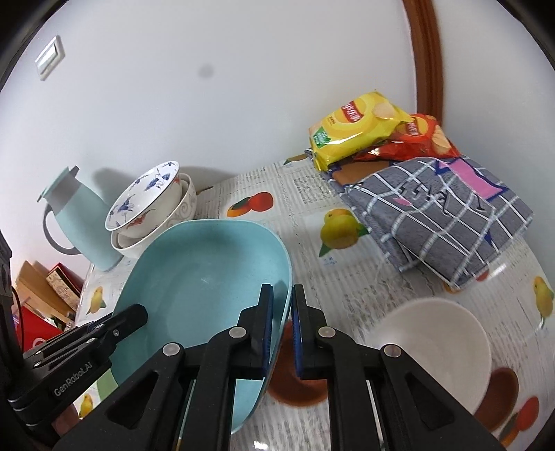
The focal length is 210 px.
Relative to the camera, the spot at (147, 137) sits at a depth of 13.6 inches.
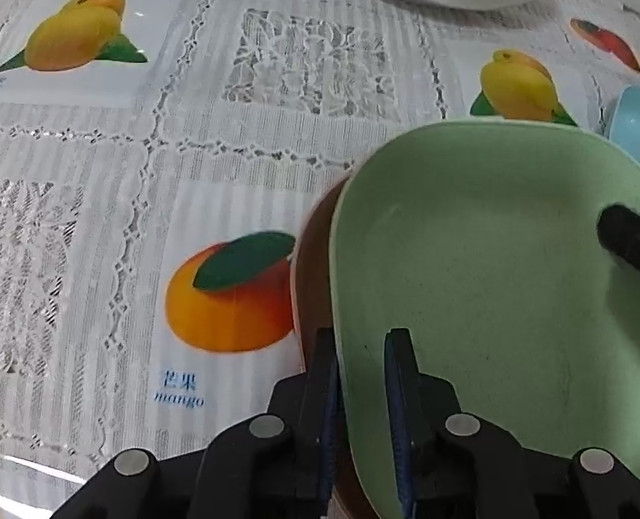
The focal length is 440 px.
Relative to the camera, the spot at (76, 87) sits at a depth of 6.6 inches.
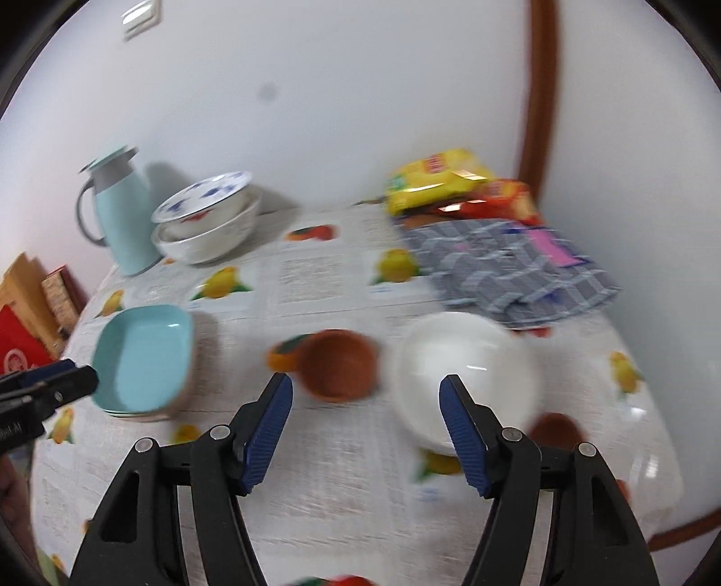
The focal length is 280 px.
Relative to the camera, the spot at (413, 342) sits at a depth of 8.9 inches.
